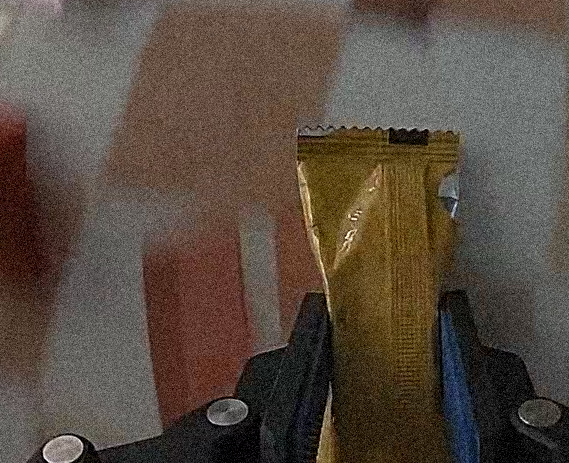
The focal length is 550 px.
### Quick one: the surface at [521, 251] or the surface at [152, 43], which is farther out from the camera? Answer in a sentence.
The surface at [152, 43] is more distant.

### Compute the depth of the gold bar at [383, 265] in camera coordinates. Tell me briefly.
About 10.7 cm from the camera.

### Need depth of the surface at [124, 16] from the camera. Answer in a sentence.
It's roughly 16.8 cm from the lens.

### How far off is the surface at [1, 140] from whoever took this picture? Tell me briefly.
14.6 cm, roughly.

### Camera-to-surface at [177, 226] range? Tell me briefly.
Maybe 14.6 cm.

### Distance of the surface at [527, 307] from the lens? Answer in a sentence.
It's about 12.1 cm away.

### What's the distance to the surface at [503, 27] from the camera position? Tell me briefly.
Estimated at 13.7 cm.

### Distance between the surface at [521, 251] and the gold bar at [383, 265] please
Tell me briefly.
Approximately 4.1 cm.

